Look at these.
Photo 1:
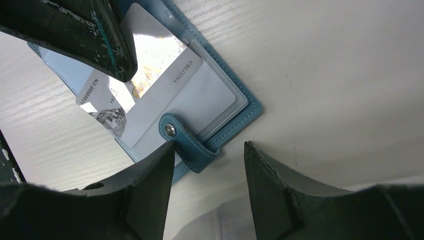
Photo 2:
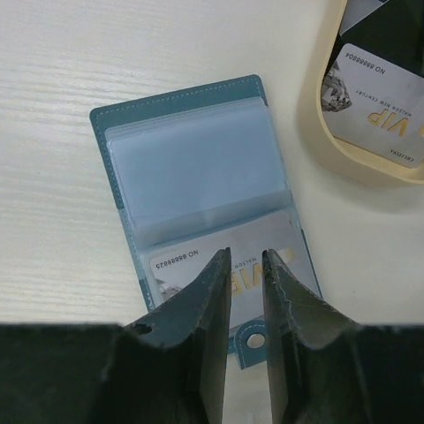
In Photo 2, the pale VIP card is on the right.
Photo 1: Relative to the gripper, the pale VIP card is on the left.
